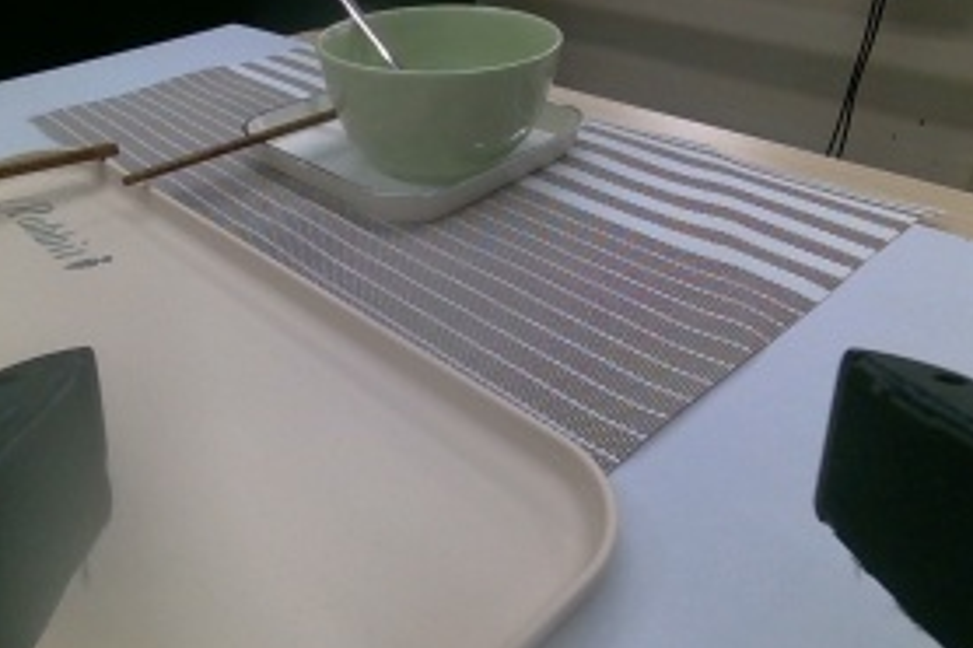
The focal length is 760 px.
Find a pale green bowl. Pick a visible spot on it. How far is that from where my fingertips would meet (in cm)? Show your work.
Where the fingertips would meet: pixel (454, 369), depth ≈ 11.2 cm
Pale green bowl: pixel (439, 113), depth ≈ 33.9 cm
Ahead = object depth − fingertip depth = 33.9 − 11.2 = 22.7 cm
Right of the fingertips ≈ 1.1 cm
Down from the fingertips ≈ -10.0 cm
Straight-line distance = √(ahead² + right² + down²) = √(22.7² + 1.1² + (-10.0)²) = 24.8 cm
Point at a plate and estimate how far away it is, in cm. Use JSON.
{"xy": [330, 176], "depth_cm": 36.7}
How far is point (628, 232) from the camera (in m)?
0.340
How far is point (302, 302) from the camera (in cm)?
29.2
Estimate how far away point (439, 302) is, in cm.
30.0
